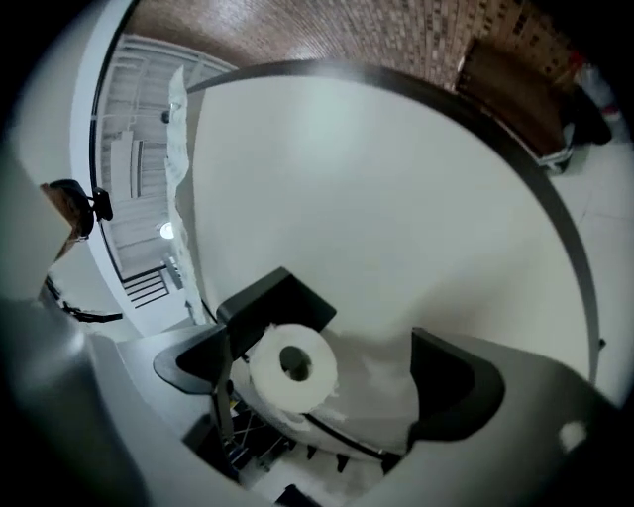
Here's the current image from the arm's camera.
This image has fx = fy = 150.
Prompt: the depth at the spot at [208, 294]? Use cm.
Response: 54 cm

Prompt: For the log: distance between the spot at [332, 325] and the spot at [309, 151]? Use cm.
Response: 22 cm

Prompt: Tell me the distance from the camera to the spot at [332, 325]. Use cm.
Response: 20 cm

